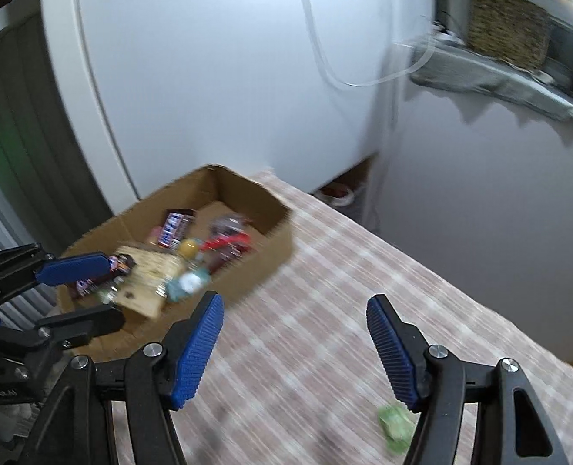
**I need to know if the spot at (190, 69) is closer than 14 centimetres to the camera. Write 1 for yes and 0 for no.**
0

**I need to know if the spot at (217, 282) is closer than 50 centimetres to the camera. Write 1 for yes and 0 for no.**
1

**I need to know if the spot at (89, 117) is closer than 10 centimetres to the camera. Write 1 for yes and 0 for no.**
0

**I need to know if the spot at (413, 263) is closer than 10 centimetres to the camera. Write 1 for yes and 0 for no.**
0

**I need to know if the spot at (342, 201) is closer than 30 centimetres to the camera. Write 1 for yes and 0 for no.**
0

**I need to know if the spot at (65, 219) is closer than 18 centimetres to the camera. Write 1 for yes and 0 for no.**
0

